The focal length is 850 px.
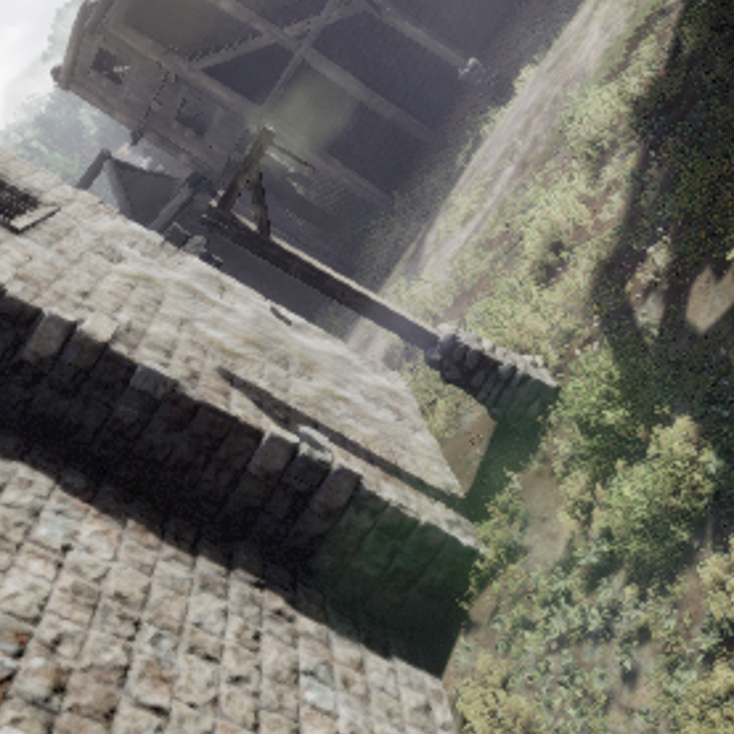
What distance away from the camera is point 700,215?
35.8 ft

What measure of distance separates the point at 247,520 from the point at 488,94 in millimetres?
15109

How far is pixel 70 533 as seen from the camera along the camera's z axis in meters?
8.56

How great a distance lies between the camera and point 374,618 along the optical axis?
421 inches

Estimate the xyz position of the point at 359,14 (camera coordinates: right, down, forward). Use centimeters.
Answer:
(-24, -1098, 2481)

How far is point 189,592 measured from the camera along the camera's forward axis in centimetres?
893

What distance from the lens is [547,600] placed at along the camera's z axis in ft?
31.4

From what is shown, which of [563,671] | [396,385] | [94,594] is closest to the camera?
[94,594]

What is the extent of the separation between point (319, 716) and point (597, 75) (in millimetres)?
12500

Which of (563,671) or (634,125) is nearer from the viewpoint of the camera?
(563,671)

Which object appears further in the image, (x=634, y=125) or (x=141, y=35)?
(x=141, y=35)

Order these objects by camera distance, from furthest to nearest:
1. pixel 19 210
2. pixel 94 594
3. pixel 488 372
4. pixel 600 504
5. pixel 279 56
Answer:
pixel 279 56 > pixel 19 210 > pixel 488 372 > pixel 600 504 > pixel 94 594

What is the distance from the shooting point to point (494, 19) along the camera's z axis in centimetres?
2515

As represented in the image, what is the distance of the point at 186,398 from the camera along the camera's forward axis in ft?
32.0

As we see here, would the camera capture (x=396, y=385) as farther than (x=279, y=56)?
No

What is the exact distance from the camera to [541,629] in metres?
9.38

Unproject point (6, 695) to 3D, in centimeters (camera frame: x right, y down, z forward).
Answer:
(-260, 228, 656)

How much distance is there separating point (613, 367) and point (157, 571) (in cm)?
559

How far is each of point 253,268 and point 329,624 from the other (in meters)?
19.3

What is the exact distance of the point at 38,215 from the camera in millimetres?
11838

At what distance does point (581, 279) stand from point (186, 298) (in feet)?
19.5

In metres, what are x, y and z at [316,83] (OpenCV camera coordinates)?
(-1.60, -9.07, 25.74)

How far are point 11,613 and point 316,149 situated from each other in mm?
19179
